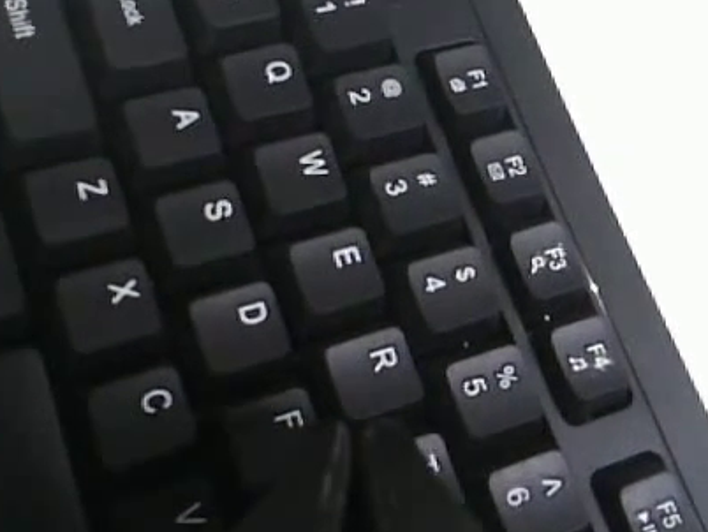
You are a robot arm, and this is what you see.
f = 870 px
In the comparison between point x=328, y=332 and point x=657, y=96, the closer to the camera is point x=328, y=332.
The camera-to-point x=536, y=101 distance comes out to 170 mm.
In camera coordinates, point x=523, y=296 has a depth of 154 mm.
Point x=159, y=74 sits 154 mm from the camera.
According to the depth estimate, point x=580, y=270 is 157 mm from the camera.
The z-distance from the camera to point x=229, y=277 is 145 mm.
